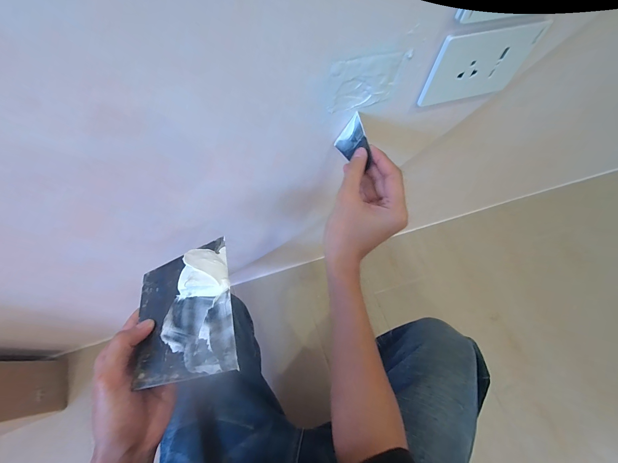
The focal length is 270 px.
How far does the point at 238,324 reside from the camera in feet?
1.671

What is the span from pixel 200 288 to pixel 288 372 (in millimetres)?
544

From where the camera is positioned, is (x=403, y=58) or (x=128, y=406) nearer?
(x=128, y=406)

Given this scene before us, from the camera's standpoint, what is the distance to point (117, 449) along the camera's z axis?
0.224m

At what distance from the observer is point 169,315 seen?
271 mm

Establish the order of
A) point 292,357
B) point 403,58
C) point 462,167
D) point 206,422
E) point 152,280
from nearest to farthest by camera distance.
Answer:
1. point 403,58
2. point 152,280
3. point 206,422
4. point 462,167
5. point 292,357

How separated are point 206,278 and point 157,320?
0.065 m

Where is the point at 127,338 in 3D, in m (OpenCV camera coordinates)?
(-0.166, 0.098, 0.244)

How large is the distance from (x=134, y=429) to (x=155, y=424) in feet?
0.081

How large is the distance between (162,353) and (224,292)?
77 mm

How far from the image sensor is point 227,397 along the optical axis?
0.425m

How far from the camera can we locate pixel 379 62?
255mm

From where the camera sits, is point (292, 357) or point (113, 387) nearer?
point (113, 387)

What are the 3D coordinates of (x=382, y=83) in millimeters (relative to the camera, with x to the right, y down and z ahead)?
(77, -155, 279)

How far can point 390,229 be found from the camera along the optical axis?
273mm

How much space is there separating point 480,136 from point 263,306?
2.196ft

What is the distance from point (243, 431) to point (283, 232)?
325mm

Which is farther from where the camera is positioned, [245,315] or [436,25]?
[245,315]

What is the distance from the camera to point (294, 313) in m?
0.766

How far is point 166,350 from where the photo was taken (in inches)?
9.86

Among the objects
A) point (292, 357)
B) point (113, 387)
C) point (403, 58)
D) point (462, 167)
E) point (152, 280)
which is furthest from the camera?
point (292, 357)

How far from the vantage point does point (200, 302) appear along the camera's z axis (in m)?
0.271

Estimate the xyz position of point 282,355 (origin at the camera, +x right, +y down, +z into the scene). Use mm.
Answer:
(-72, 341, 733)
